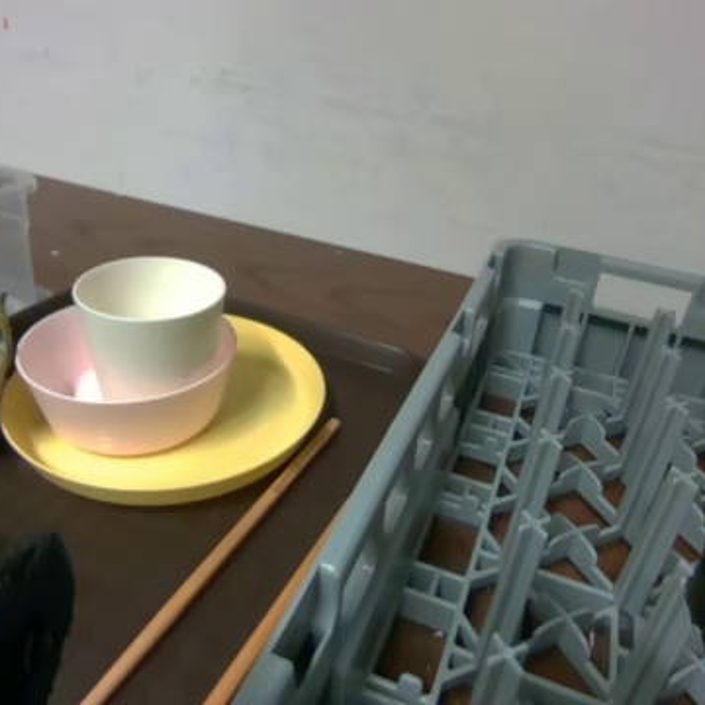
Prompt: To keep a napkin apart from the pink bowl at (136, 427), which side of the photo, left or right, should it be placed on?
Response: right

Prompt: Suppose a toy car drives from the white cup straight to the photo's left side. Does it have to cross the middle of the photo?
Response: no

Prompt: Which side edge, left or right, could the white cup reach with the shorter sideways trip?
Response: left

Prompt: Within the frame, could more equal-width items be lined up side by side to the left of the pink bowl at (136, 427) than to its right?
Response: no

